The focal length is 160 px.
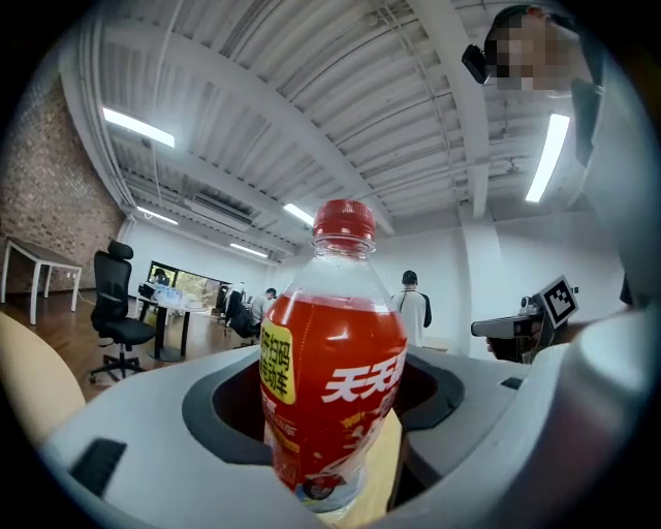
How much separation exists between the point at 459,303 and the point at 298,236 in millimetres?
4160

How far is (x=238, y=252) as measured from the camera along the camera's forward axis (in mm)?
4812

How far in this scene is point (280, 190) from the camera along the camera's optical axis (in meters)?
2.650

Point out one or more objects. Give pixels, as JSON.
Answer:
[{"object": "red cap", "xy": [344, 219]}]

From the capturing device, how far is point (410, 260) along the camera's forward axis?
2708 millimetres

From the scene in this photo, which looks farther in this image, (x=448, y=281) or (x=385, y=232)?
(x=385, y=232)

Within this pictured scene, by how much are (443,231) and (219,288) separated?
21.717 ft

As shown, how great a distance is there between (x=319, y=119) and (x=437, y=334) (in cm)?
337.0

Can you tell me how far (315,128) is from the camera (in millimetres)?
1434

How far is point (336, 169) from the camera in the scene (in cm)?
177.9

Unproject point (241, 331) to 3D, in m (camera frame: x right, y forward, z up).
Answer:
(-1.387, 2.190, -1.079)

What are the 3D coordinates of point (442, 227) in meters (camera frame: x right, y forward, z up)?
(2.007, 2.387, 0.625)

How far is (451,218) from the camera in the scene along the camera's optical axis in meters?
2.299

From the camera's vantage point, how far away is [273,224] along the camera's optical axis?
13.310ft

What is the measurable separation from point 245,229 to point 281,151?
2391 millimetres

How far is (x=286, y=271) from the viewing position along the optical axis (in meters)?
5.423

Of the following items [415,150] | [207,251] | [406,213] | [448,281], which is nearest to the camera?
[415,150]

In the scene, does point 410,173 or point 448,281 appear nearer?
point 410,173
